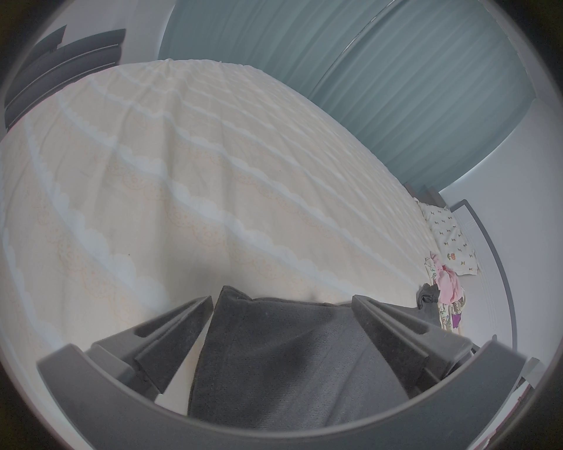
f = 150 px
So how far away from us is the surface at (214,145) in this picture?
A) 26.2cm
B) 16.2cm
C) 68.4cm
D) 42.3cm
B) 16.2cm
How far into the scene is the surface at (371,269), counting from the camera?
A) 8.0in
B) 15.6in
A) 8.0in
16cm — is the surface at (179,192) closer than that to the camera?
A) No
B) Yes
B) Yes
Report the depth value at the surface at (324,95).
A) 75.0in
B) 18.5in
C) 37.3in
C) 37.3in
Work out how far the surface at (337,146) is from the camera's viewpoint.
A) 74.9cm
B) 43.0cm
B) 43.0cm
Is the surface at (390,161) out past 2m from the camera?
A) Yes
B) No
B) No
